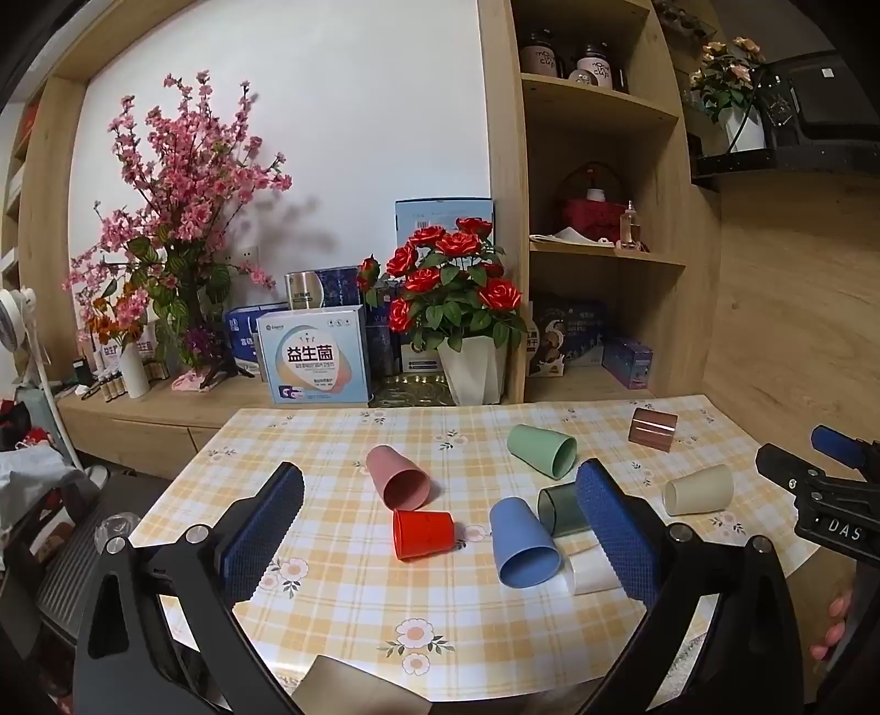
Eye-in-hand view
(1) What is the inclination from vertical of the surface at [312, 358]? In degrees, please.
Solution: 0 deg
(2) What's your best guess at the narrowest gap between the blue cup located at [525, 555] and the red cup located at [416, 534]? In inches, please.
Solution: 2 in
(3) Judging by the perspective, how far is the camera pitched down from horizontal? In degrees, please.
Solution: 20 deg
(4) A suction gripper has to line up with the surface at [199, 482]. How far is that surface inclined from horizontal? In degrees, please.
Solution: 0 deg
